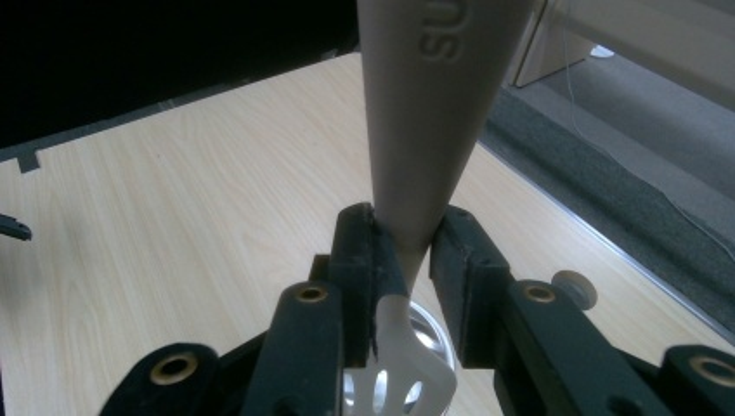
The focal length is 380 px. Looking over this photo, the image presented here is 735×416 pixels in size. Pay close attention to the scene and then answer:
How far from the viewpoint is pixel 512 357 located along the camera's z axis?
0.070m

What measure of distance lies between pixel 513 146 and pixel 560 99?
0.495m

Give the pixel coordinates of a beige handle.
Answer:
(429, 111)

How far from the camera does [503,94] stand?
190.6cm

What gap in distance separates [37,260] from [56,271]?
29 mm

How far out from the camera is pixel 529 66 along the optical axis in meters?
1.905

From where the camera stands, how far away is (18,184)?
0.476 metres

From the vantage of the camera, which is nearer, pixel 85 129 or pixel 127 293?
pixel 127 293

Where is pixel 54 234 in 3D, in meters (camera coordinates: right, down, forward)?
(-0.361, 0.030, 0.432)

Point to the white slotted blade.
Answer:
(399,378)

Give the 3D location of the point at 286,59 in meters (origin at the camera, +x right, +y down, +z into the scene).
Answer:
(-0.160, -0.302, 0.759)

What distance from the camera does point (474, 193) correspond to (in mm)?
503

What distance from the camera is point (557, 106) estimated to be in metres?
1.861

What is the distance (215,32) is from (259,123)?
223 millimetres

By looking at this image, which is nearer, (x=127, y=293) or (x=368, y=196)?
(x=127, y=293)

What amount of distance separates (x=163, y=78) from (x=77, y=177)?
0.818ft

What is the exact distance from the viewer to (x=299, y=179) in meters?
0.504

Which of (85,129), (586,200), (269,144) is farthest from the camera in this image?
(586,200)

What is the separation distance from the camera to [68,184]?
0.480 meters
